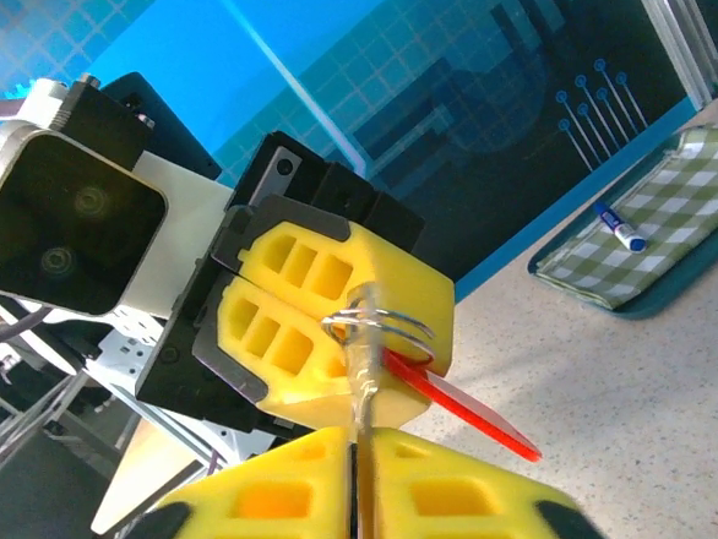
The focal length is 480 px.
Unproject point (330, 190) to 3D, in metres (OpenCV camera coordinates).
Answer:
(-0.010, -0.028, 0.173)

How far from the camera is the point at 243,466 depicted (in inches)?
2.91

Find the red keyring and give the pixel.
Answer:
(467, 409)

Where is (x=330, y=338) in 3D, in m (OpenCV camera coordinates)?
(-0.007, 0.016, 0.111)

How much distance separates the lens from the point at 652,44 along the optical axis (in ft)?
2.44

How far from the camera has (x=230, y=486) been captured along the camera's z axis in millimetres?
68

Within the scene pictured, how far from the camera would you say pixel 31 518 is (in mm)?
2749

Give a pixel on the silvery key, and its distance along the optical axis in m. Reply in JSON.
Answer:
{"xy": [360, 385], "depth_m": 0.099}

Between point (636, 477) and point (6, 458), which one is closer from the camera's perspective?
point (636, 477)

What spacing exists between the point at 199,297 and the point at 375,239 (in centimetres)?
6.7

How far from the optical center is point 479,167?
764 mm

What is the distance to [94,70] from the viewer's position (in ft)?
2.11

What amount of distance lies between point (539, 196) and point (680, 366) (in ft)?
1.39

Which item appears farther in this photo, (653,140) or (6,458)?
(6,458)

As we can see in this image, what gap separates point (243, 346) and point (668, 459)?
390 millimetres

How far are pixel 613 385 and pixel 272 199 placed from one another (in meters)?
0.43

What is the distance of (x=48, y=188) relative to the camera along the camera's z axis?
11.9cm

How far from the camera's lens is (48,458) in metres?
2.98
